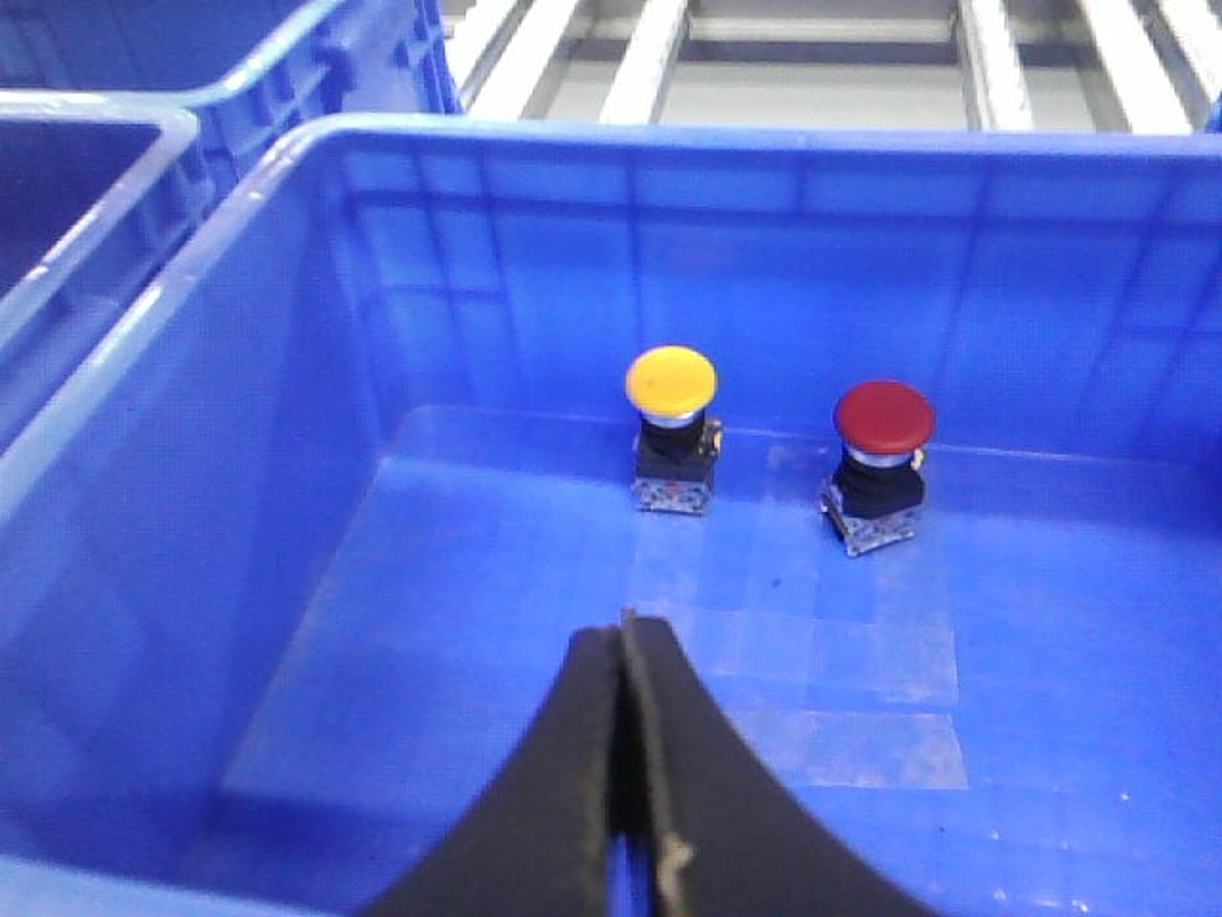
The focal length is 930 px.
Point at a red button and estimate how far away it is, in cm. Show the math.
Pixel: (884, 419)
Opposite edges: (835, 417), (934, 417)
Span in the image = 934 − 835 = 99 px
Actual span ≈ 3.7 cm
Depth = focal length × actual span / span in the image = 930 × 3.7 / 99 = 34.8 cm
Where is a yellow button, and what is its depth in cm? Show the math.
Pixel: (673, 381)
Opposite edges: (627, 382), (715, 382)
Span in the image = 715 − 627 = 88 px
Actual span ≈ 3.6 cm
Depth = focal length × actual span / span in the image = 930 × 3.6 / 88 = 38.0 cm
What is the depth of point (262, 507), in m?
0.36
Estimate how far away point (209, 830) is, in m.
0.34
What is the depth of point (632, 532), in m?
0.43
